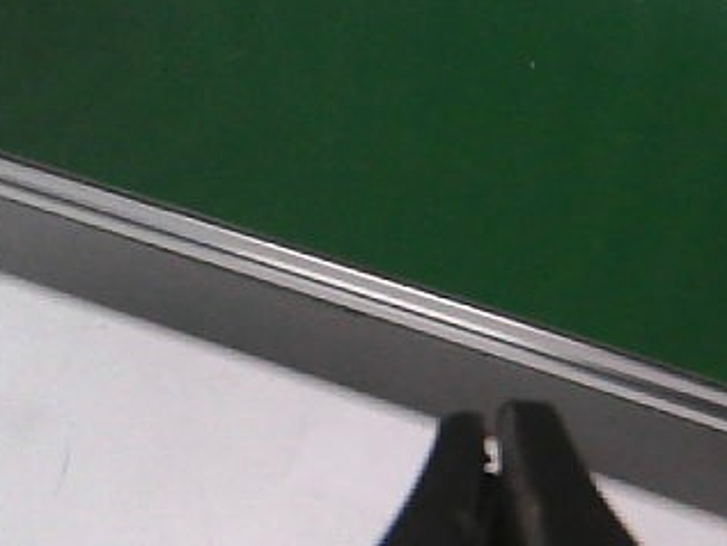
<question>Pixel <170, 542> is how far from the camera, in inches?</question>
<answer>Close to 13.7 in.</answer>
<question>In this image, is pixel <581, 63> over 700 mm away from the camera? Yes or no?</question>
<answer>no</answer>
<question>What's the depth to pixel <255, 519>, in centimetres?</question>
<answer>Roughly 35.0 cm.</answer>
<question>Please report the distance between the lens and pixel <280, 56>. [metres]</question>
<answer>Pixel <280, 56> sits about 0.363 m away.</answer>
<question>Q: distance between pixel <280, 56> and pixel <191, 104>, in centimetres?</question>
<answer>About 3.3 cm, straight-line.</answer>
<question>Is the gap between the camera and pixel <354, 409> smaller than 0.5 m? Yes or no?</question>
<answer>yes</answer>
